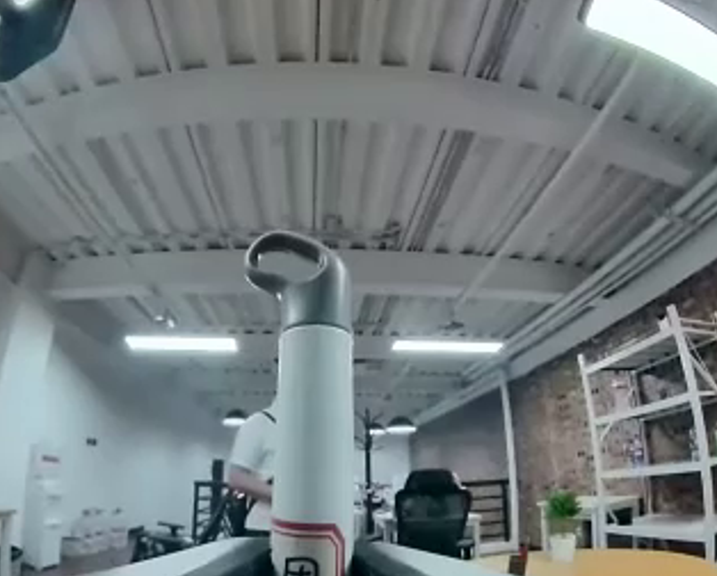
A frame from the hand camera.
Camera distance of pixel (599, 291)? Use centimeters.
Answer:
340.4 centimeters.
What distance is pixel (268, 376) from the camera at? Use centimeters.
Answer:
618.0 centimeters.
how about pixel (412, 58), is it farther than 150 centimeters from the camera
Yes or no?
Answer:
Yes.
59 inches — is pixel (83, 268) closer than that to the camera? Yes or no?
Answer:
No.
